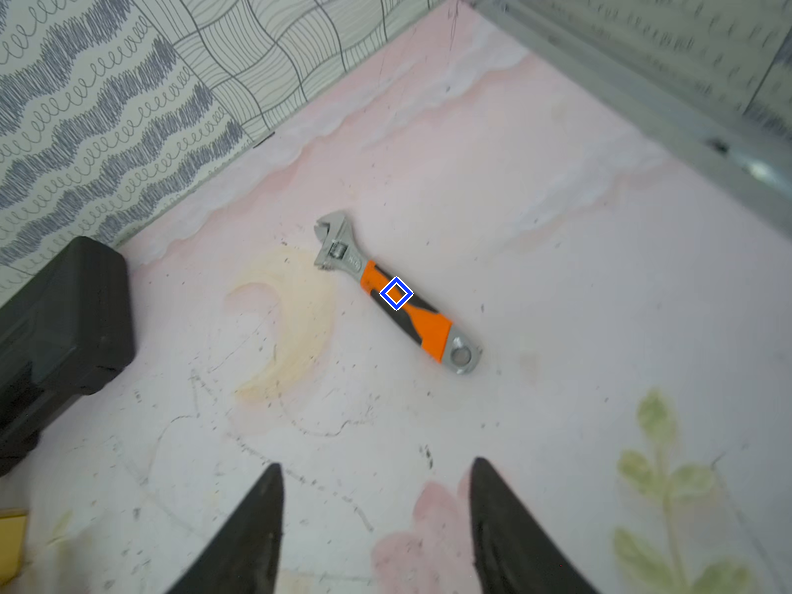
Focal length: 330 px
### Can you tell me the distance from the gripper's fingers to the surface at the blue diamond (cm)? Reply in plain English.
About 17.8 cm straight-line.

